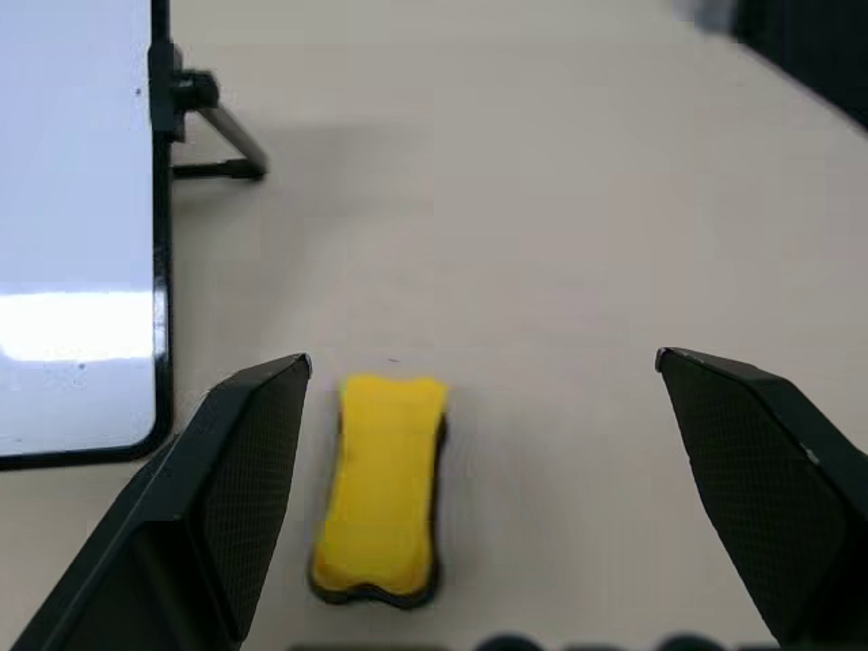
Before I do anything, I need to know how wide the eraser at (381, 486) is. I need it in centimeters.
Around 3.2 cm

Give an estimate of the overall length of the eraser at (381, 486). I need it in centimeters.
Around 6.8 cm

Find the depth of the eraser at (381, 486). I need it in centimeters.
Around 16.1 cm

